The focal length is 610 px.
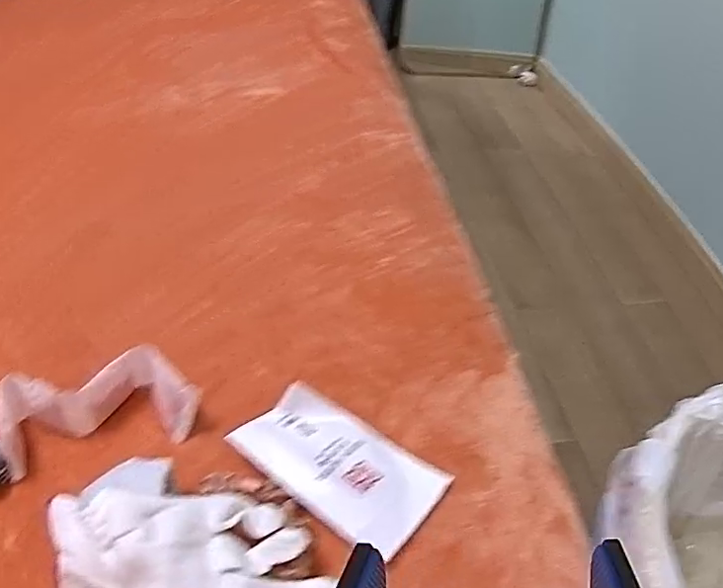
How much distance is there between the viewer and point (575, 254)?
1295mm

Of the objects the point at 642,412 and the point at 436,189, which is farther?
the point at 642,412

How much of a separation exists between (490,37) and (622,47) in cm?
60.0

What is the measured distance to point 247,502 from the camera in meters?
0.299

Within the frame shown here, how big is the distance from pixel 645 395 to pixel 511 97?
120.5 centimetres

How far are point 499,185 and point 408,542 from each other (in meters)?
1.267

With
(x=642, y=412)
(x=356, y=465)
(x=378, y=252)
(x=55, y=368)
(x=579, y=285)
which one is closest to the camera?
(x=356, y=465)

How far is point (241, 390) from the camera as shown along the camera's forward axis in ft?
1.253

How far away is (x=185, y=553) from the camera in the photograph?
25.7 centimetres

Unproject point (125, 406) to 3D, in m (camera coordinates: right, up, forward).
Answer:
(-0.156, -0.066, 0.371)

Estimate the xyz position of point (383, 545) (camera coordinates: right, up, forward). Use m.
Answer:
(0.009, -0.130, 0.298)

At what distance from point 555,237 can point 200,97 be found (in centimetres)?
90.9

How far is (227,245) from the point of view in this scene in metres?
0.485

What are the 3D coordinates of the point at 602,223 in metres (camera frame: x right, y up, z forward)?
(0.574, 0.184, 1.391)

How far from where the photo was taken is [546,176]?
5.011 ft

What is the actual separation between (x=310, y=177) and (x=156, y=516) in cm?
36.3

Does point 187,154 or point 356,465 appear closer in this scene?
point 356,465

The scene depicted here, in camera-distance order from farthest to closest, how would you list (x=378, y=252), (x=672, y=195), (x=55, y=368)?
(x=672, y=195) > (x=378, y=252) > (x=55, y=368)

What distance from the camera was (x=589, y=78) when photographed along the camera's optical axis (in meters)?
1.700

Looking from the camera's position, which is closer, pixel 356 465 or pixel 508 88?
pixel 356 465

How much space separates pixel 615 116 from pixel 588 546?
1.534m

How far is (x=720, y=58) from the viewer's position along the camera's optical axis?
1130mm

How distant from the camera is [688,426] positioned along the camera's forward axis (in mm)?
334
